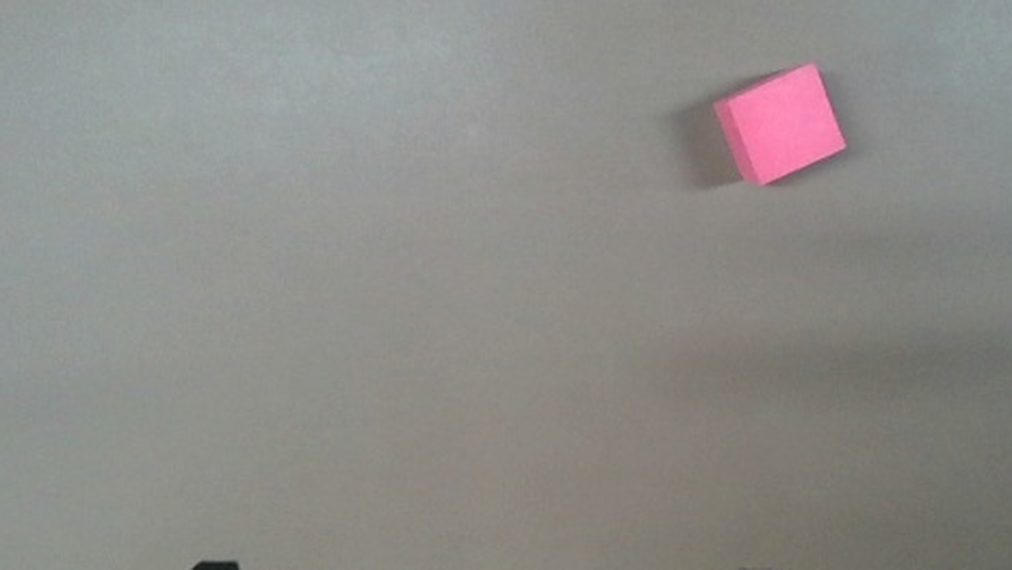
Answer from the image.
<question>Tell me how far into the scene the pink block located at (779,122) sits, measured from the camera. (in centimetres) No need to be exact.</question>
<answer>About 54 cm.</answer>
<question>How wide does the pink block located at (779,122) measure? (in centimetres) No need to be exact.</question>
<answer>About 7 cm across.</answer>
